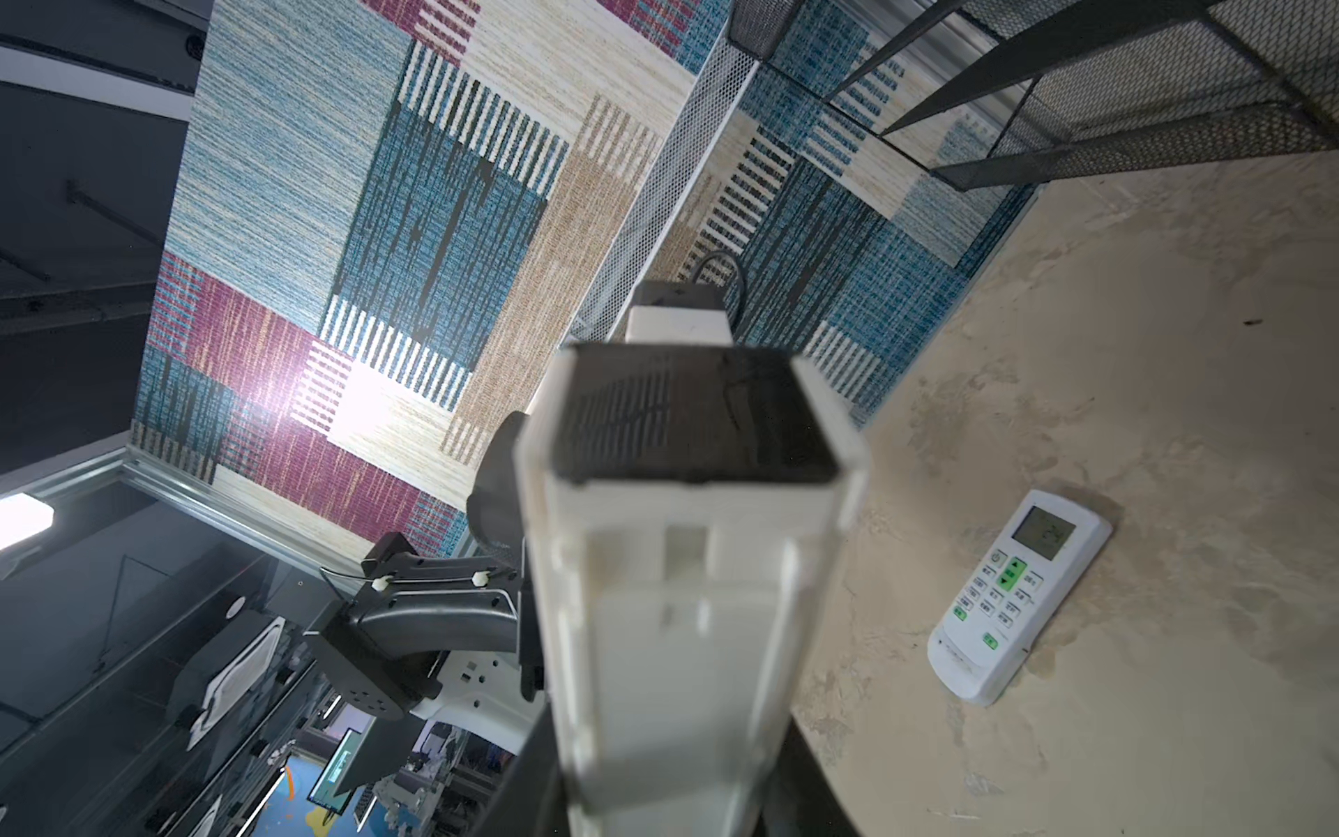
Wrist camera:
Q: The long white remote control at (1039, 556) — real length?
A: 14.7 centimeters
